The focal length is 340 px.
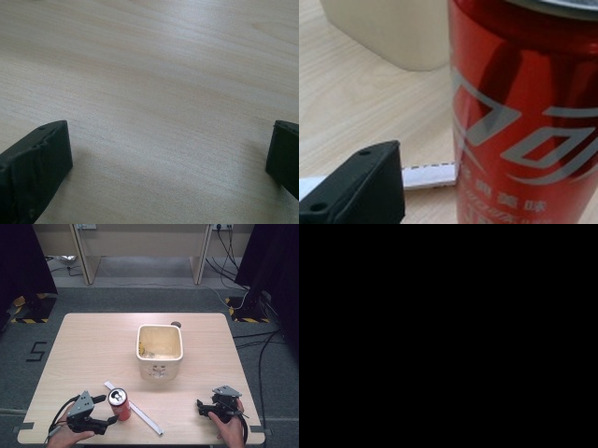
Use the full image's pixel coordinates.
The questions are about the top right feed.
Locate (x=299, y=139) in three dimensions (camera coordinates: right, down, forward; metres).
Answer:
(-0.095, 0.018, 0.238)

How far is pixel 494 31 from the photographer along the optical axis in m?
0.071

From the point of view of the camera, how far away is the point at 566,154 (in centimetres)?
8.6

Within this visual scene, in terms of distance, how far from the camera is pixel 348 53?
0.302 meters

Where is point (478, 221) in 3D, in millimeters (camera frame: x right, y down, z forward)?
(12, 42, 128)

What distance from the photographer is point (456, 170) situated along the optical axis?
4.81 inches

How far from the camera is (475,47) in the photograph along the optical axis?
0.078 metres

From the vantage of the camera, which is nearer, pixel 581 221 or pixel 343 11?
pixel 581 221

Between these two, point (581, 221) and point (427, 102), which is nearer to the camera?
point (581, 221)

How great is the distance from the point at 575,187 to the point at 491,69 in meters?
0.049

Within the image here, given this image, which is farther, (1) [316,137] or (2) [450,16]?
(1) [316,137]

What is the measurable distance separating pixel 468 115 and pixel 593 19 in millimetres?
44

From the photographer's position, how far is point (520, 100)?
0.078 metres

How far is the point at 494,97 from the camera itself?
0.082 m

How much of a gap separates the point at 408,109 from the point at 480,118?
0.168 m

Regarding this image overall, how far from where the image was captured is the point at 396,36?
265 mm

